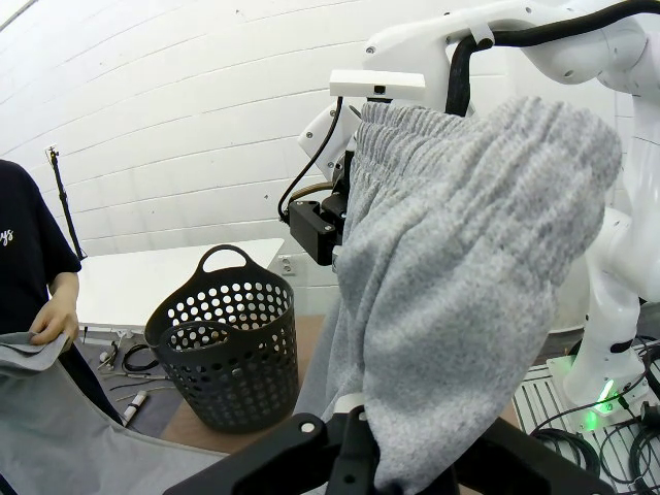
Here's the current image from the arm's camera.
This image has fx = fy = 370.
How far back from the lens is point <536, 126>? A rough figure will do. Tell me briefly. The depth is 67 millimetres.
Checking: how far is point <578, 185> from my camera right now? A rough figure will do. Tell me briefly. I'd say 61 millimetres.
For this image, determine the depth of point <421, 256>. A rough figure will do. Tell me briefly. The depth is 79 millimetres.
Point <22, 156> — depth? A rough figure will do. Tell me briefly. About 1840 millimetres from the camera.
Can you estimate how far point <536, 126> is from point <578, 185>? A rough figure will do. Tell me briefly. Best guess: 16 millimetres.
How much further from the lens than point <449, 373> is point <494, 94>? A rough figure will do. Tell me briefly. 1415 millimetres farther.
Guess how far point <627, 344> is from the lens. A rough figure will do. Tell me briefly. Depth: 532 millimetres.
